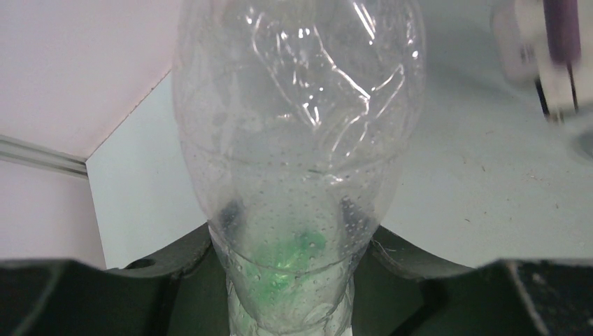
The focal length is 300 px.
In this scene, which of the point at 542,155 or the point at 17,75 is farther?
the point at 17,75

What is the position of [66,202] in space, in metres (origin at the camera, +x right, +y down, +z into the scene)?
(-0.445, 0.065, 0.570)

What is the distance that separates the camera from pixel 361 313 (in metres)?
0.10

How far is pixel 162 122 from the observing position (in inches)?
21.31

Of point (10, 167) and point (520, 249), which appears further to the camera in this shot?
point (10, 167)

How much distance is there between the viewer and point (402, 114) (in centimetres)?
32.9

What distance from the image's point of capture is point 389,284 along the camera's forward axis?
66 millimetres

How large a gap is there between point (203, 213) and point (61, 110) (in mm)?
363

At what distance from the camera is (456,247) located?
0.28 m

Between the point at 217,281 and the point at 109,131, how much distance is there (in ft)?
2.15

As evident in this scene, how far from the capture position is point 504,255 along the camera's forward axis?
26.2 cm

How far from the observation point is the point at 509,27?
0.13m

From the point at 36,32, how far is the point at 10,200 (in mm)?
274

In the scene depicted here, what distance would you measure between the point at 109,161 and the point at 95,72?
16.6cm

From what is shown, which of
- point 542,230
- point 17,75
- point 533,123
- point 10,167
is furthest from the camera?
point 10,167

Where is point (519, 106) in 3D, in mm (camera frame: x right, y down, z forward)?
(214, -61, 288)

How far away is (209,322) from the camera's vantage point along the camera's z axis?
8.2cm

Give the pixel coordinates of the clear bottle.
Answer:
[294, 126]
